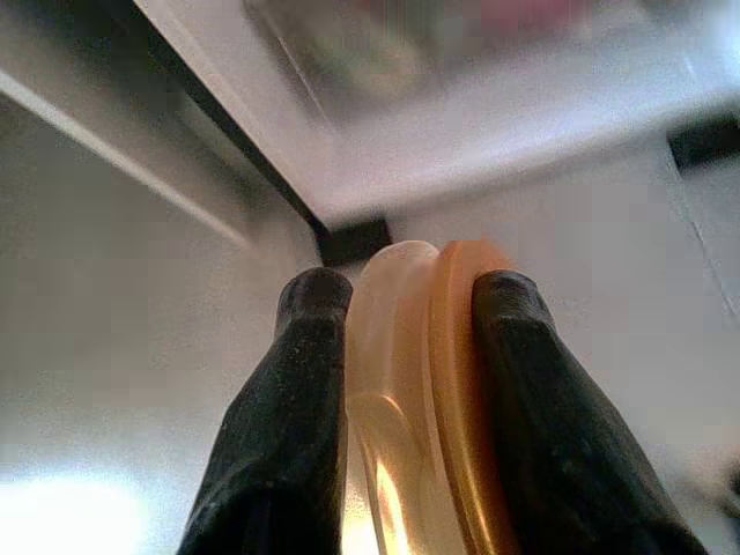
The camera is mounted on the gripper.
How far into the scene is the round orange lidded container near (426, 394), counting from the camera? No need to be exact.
Approx. 7 cm
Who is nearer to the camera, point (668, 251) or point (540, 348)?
Point (540, 348)
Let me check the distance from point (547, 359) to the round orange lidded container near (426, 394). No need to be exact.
Approx. 2 cm
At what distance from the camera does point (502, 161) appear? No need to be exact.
Approx. 66 cm
